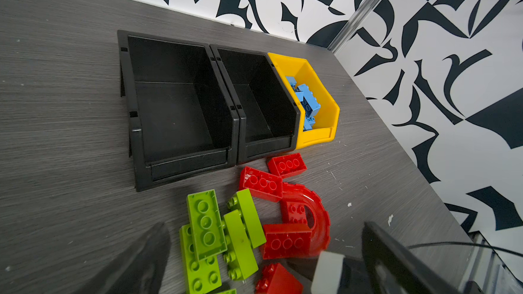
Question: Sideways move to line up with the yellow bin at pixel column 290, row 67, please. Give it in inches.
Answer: Right by 2.8 in.

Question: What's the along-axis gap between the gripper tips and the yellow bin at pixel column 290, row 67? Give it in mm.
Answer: 405 mm.

